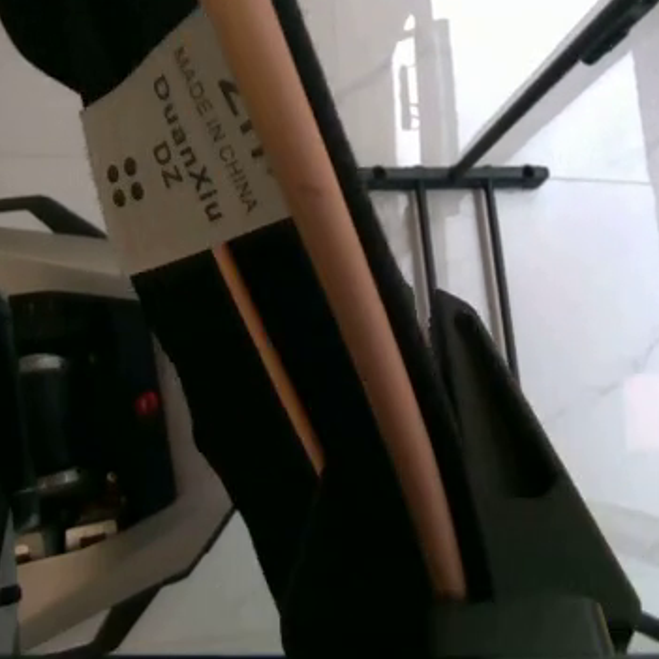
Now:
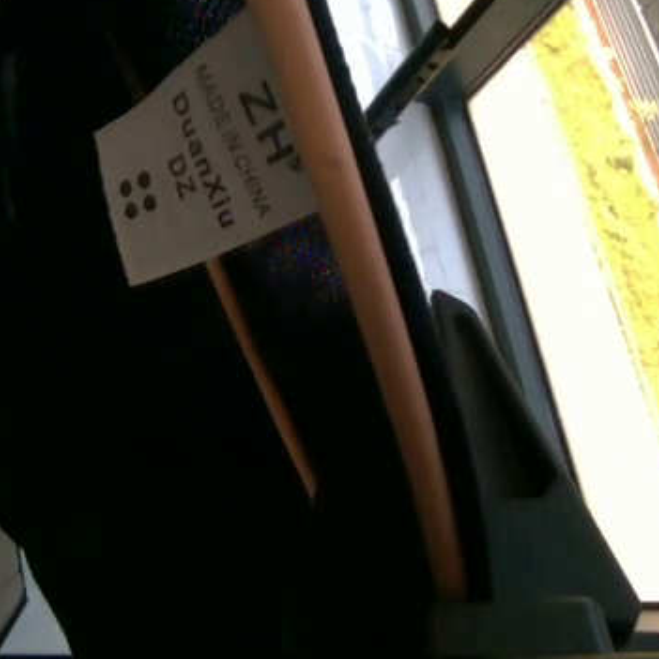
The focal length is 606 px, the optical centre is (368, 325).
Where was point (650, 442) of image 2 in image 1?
out of view
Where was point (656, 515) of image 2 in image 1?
out of view
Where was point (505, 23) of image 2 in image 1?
out of view
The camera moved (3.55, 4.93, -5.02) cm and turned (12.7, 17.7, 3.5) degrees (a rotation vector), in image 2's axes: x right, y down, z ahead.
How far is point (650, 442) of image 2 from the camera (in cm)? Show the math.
Same point in image 1: out of view, so can't triangulate
Depth by eye ≈ 257.0 cm
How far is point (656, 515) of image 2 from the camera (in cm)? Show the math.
Same point in image 1: out of view, so can't triangulate
Depth by eye ≈ 243.4 cm
